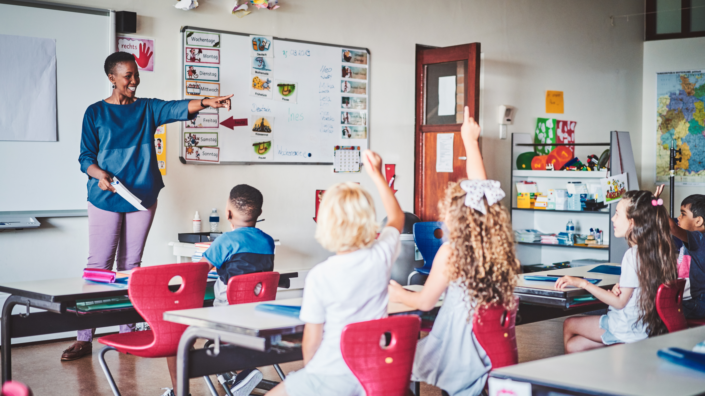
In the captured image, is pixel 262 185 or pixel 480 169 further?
pixel 262 185

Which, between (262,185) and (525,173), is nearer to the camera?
(262,185)

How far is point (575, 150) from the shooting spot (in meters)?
7.59

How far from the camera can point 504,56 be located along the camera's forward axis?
681cm

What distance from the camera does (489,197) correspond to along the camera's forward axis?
2.15m

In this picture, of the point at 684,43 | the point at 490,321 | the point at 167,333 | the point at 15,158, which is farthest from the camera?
the point at 684,43

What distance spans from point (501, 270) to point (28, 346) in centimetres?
334

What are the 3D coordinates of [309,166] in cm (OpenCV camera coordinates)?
(-35, -26, 543)

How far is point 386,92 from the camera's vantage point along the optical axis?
5.88 m

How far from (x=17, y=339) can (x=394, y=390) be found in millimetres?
3348

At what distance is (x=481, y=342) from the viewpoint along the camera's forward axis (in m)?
2.14

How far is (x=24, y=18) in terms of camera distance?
413 cm

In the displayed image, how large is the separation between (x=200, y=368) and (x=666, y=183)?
25.4 ft

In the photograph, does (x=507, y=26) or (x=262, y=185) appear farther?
(x=507, y=26)

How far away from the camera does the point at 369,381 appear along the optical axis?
5.84 feet

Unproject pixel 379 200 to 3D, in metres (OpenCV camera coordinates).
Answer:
(0.24, 0.02, 5.85)

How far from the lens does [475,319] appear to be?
2.13m

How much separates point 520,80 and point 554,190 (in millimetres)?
1286

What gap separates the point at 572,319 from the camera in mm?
3211

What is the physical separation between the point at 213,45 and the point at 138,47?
0.55 m

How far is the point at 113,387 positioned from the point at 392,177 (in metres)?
3.65

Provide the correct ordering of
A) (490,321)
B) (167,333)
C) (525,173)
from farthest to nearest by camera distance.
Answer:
(525,173) → (167,333) → (490,321)

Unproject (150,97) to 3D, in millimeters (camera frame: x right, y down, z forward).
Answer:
(-1384, -688, 4562)
